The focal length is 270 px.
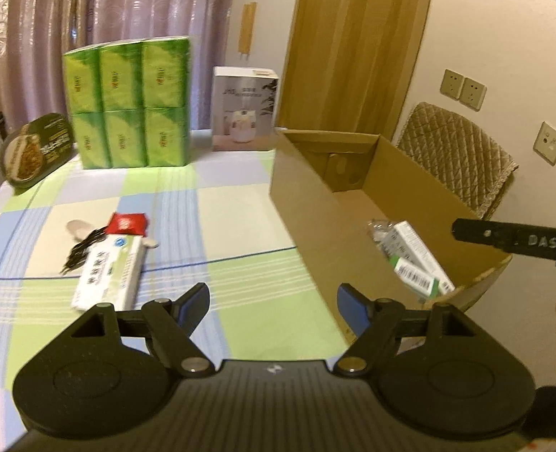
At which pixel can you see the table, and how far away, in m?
(244,195), 0.475 m

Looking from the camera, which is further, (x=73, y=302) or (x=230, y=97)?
(x=230, y=97)

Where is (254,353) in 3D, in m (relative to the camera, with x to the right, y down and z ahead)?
(-0.025, 0.136, 0.264)

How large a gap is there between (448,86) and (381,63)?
0.24 metres

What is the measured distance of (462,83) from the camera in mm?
612

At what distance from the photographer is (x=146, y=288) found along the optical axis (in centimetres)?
30.1

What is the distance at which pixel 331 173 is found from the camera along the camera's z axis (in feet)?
1.60

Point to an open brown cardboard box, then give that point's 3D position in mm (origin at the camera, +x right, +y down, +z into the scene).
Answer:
[308, 217], at (39, -11, 338)

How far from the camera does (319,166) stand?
0.47 meters

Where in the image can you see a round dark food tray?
(37, 150)

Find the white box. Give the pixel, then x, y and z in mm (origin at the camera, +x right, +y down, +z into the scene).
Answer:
[111,271], at (-202, 55, 278)

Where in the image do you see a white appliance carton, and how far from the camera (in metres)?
(244,109), 0.536 metres

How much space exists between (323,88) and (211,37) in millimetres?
843

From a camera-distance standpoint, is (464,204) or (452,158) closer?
(464,204)

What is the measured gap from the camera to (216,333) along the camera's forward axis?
27.5 centimetres

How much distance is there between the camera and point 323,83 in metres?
0.70

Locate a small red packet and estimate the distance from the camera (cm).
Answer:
(128, 224), 34.9 cm

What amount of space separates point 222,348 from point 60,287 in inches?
9.23

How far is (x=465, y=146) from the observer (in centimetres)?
62.0

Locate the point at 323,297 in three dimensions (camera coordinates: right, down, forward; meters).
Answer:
(0.058, 0.091, 0.331)

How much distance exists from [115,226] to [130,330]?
32.0 centimetres

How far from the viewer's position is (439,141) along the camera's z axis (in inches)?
27.63

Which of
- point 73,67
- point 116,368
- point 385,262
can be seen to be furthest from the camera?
point 73,67
